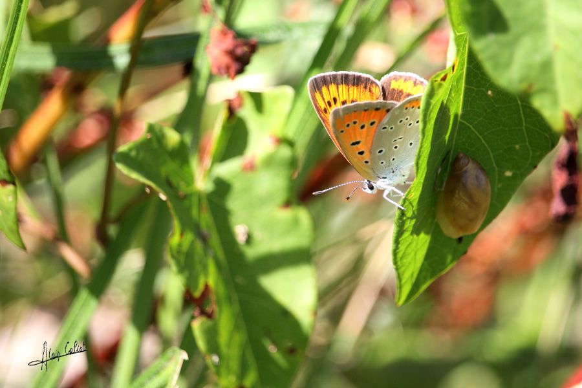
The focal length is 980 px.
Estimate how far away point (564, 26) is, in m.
0.11
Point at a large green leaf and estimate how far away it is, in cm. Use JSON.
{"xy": [476, 137], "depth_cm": 14.0}
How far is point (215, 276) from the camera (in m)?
0.16
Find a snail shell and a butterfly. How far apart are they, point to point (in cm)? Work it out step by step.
Snail shell: at (463, 198), depth: about 13.8 cm
Butterfly: at (372, 124), depth: about 14.6 cm
Offset across the image: about 1.6 cm
Depth offset = 14.6 - 13.8 = 0.8 cm
Straight-line distance = sqrt(offset across the image^2 + depth offset^2) = sqrt(1.6^2 + 0.8^2) = 1.8 cm
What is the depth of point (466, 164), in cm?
14.0
